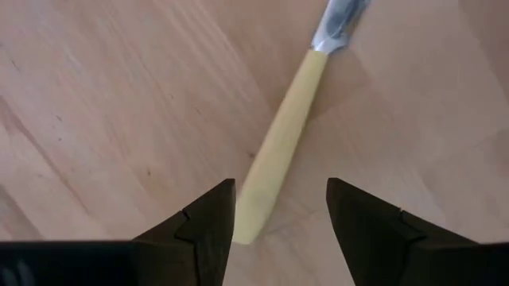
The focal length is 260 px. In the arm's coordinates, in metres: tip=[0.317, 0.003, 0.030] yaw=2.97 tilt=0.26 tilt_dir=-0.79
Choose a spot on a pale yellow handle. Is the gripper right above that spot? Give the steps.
Pale yellow handle: at (273, 160)
Where the gripper would land: (287, 168)
Error right in the image ≈ -0.008 m
Error up in the image ≈ 0.005 m
Image right, in the arm's axes = (cos(yaw), sin(yaw)) = (cos(2.97), sin(2.97)) = (-0.985, 0.171)
Image up, in the arm's axes = (-sin(yaw), cos(yaw)) = (-0.171, -0.985)
Move = error right · image right + error up · image up = -0.008 · (-0.985, 0.171) + 0.005 · (-0.171, -0.985) = (0.007, -0.006) m
New position = tip + move = (0.317, 0.003) + (0.007, -0.006) = (0.324, -0.003) m
Length of the move = √(0.007² + (-0.006)²) = 0.009 m
Lined up (within 0.02 m)? 0.009 < 0.02, so yes
